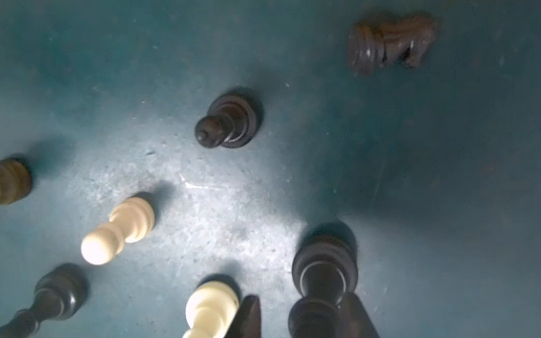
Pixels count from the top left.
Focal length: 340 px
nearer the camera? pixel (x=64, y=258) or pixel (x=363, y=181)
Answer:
pixel (x=363, y=181)
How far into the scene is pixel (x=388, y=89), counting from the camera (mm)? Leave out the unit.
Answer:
129
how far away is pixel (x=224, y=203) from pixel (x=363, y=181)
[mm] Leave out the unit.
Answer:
57
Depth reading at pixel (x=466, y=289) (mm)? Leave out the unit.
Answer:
143
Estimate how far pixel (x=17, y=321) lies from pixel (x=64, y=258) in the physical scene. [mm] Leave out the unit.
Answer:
27
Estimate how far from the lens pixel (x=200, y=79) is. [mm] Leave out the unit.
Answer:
136
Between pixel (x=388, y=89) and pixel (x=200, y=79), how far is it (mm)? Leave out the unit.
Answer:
74
